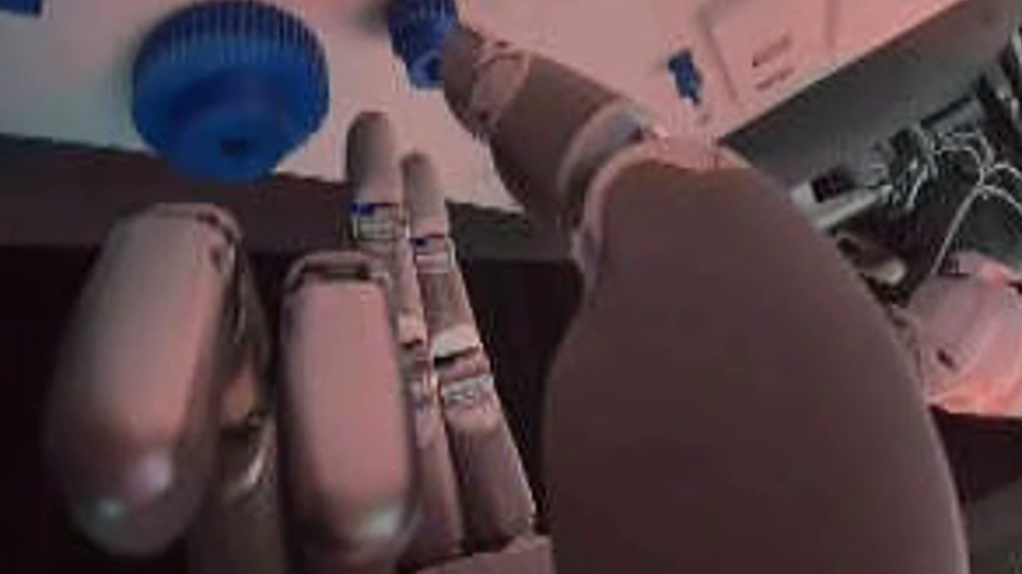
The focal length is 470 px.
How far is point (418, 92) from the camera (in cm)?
17.3
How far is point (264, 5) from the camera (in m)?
0.108
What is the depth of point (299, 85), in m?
0.126
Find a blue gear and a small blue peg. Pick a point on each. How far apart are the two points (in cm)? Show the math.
Blue gear: pixel (232, 82), depth ≈ 11.0 cm
Small blue peg: pixel (421, 19), depth ≈ 12.5 cm
Offset in the image plane ≈ 5.3 cm
Depth offset = 12.5 − 11.0 = 1.5 cm
Distance = √(offset in the image plane² + depth offset²) = √(5.3² + 1.5²) = 5.5 cm
